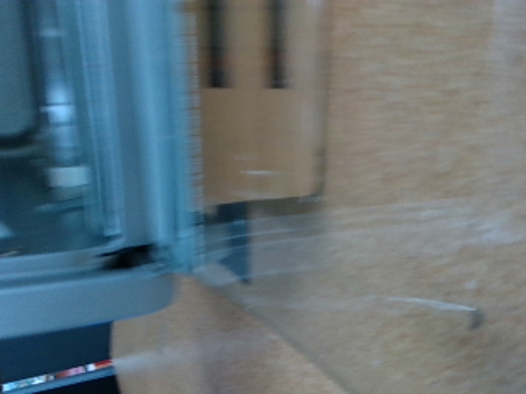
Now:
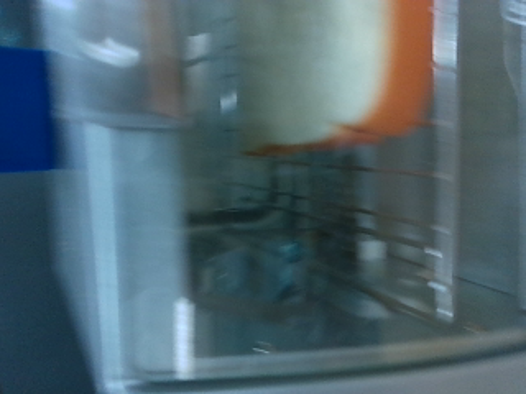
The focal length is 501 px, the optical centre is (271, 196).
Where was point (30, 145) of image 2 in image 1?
out of view
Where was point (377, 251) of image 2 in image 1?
[79, 179]
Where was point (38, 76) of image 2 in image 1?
out of view
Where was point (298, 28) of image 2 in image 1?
out of view
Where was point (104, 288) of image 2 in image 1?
out of view
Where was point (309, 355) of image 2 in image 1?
out of view
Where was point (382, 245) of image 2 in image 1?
[87, 172]
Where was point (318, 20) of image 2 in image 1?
out of view
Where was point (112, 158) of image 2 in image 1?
out of view
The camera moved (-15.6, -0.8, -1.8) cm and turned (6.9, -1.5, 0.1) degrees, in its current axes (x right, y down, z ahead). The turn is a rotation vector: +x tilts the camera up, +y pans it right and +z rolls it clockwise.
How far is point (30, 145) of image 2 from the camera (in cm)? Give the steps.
Same point in image 1: out of view, so can't triangulate
Estimated depth ≈ 20.2 cm
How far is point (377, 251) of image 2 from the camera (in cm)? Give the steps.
Same point in image 1: (79, 179)
Lens distortion: small
Without the rotation = (79, 179) rotated by (-6.9, 1.5, -0.1) degrees = (93, 240)
Parallax in x = 93 - 377 = -284 px
Pixels from centre = 93 - 271 = -178 px
Depth = (focal length · move right - pixels from centre · move ahead) / parallax = (501 · (-15.6) - (-178) · (-1.8)) / (-284) = (-7815.6 - 320.4) / (-284) = -8136 / (-284) = 28.6 cm
